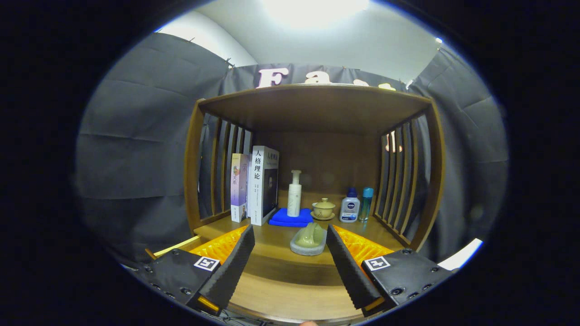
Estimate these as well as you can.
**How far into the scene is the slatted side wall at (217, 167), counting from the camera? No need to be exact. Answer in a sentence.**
The estimated depth of the slatted side wall at (217, 167) from the camera is 44cm.

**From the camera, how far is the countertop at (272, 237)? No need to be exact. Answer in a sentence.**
The range from the camera to the countertop at (272, 237) is 34cm.

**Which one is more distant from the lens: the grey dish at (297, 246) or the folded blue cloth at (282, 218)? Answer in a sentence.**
Comparing how far the grey dish at (297, 246) and the folded blue cloth at (282, 218) are from the camera, the farther is the folded blue cloth.

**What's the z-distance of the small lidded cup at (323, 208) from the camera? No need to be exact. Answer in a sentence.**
Relative to the camera, the small lidded cup at (323, 208) sits at a depth of 47cm.

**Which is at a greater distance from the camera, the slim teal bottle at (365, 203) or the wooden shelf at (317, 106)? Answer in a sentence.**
Between the slim teal bottle at (365, 203) and the wooden shelf at (317, 106), the one lying at greater depth is the slim teal bottle.

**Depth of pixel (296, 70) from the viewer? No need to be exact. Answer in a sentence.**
In this image, the depth of pixel (296, 70) is roughly 124cm.

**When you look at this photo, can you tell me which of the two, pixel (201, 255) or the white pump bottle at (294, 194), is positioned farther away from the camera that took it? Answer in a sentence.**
Of pixel (201, 255) and the white pump bottle at (294, 194), the one with the larger depth is the white pump bottle at (294, 194).

